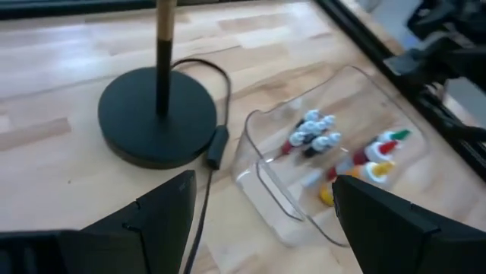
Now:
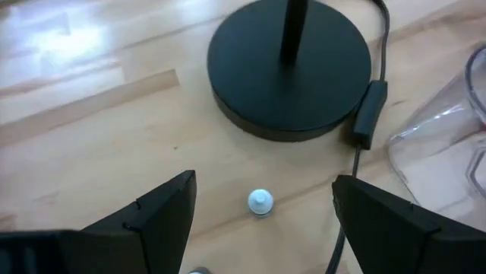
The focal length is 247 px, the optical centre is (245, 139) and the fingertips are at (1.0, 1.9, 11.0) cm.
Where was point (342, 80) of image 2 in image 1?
[199, 125]
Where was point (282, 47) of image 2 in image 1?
[157, 102]
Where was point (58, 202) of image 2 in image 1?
out of view
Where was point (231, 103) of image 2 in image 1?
[119, 143]
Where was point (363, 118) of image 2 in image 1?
[213, 149]
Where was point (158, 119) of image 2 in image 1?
[51, 160]
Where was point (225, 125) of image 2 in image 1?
[115, 161]
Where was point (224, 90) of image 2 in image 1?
[113, 134]
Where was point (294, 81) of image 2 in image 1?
[167, 125]
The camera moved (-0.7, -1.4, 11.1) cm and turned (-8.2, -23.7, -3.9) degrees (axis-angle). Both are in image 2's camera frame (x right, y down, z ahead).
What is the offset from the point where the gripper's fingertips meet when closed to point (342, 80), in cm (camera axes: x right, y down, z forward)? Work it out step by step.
In image 1: (199, 125)
Lens distortion: small
Corrected for the turn = (199, 125) rotated by (8.2, 23.7, 3.9) degrees = (305, 89)
Disparity in x = 305 − 342 = -37 px
Pixels from centre = 305 − 245 = 60 px
Depth = (focal length × move right − pixels from centre × move ahead) ÷ disparity = (247 × (-0.7) − 60 × 11.1) ÷ (-37) = (-172.9 − 666) ÷ (-37) = -838.9 ÷ (-37) = 22.7 cm
Right of the camera ≈ 9.1 cm
Down from the camera ≈ -5.5 cm
Offset = (right, down, depth) − fingertips = (9.1, -5.5, 22.7) − (1.0, 1.9, 11.0) = (8.1, -7.4, 11.7) cm
Between the fingers? no
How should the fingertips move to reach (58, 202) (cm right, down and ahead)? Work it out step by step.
In image 1: out of view, so can't triangulate
Depth ≈ 21.8 cm
Right of the camera ≈ -16.7 cm
Down from the camera ≈ 5.6 cm
Offset = (right, down, depth) − fingertips = (-16.7, 5.6, 21.8) − (1.0, 1.9, 11.0) = (-17.7, 3.7, 10.8) cm
Between the fingers? no
